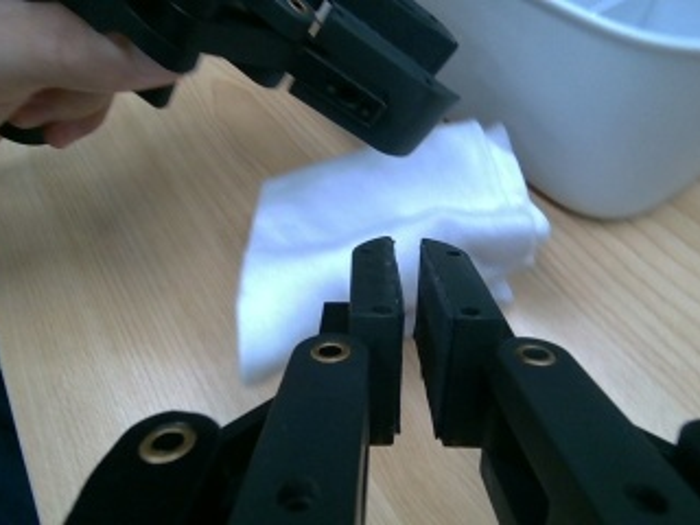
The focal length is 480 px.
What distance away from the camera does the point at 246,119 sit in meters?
0.243

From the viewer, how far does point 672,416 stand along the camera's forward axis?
14.6 cm

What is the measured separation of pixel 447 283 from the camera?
8.5 centimetres

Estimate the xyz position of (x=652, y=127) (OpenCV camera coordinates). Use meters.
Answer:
(0.094, -0.042, 0.144)

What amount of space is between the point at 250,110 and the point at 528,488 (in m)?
0.226

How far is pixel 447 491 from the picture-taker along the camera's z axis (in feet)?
0.466

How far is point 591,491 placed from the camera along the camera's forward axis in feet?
0.152

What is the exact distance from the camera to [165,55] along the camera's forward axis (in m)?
0.106

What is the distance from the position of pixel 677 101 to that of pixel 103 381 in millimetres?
209

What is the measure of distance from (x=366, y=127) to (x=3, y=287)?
7.07 inches

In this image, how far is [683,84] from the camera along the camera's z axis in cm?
12.8

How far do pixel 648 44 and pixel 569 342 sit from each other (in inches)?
3.73

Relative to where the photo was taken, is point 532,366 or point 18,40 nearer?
point 532,366

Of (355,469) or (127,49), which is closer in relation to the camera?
(355,469)

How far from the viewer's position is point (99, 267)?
20.3cm

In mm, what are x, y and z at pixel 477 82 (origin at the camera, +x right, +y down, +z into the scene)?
(50, -71, 185)

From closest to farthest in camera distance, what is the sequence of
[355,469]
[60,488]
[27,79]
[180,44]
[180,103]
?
1. [355,469]
2. [180,44]
3. [27,79]
4. [60,488]
5. [180,103]

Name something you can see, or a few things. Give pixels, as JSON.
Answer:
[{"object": "cloth", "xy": [386, 215]}]
